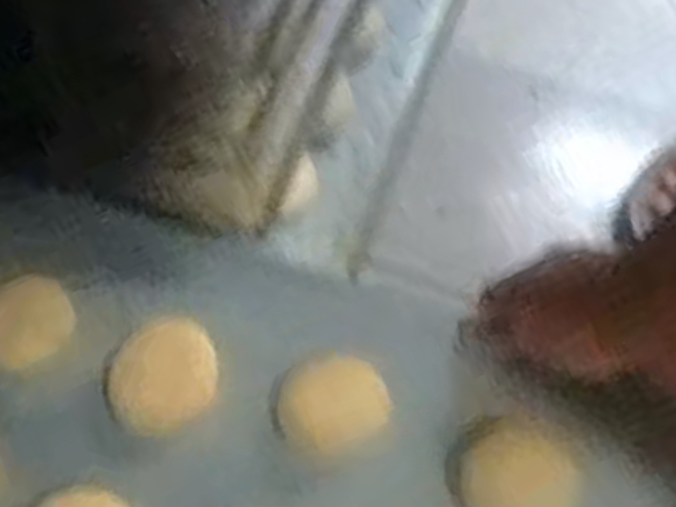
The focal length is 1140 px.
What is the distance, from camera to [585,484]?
51.1 centimetres

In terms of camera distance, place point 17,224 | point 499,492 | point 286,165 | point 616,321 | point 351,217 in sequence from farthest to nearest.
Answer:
1. point 351,217
2. point 286,165
3. point 17,224
4. point 499,492
5. point 616,321

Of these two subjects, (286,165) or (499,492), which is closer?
(499,492)

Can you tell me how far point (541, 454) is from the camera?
1.697 feet

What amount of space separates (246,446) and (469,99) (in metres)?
0.319

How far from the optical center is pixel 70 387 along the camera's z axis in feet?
1.801

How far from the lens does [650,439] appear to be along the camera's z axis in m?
0.519

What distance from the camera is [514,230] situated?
716 mm

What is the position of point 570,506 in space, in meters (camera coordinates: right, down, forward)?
(0.100, 0.109, 0.508)

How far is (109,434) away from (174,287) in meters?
0.082

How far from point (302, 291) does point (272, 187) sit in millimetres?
61

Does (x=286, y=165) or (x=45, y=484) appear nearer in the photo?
(x=45, y=484)

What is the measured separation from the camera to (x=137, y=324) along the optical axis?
57.0 centimetres

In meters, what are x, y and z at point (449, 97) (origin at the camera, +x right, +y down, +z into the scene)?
(0.075, -0.104, 0.761)

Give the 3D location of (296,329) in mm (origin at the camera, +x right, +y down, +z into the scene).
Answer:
(-21, 38, 589)

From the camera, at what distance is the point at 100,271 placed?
573mm

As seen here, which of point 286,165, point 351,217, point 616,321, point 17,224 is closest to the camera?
point 616,321

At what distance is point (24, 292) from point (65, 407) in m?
0.061

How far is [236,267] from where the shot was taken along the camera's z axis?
59.7 cm

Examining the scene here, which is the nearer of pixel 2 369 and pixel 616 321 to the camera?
pixel 616 321

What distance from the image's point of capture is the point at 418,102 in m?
0.750

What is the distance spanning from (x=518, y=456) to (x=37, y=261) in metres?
0.248

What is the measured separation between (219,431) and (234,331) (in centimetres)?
5.4
